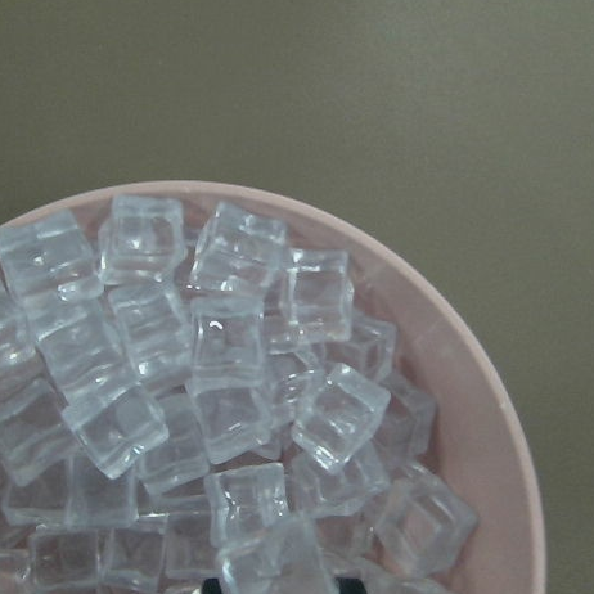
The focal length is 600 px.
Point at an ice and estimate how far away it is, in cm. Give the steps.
Location: (340, 413)
Edge pixels: (304, 449), (372, 382)
Span in pixels = √((372 - 304)² + (449 - 382)²) = 95 px
Real span ≈ 3.2 cm
Depth = focal length × real span / span in pixels = 600 × 3.2 / 95 = 20.2 cm
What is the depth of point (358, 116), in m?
0.30
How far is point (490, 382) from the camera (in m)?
0.20
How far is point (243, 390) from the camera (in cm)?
19.8
